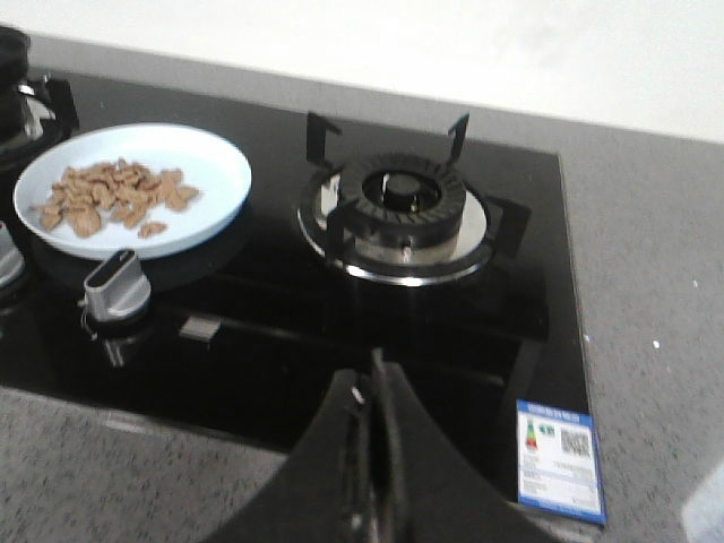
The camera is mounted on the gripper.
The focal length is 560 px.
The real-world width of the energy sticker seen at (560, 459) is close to 2in.
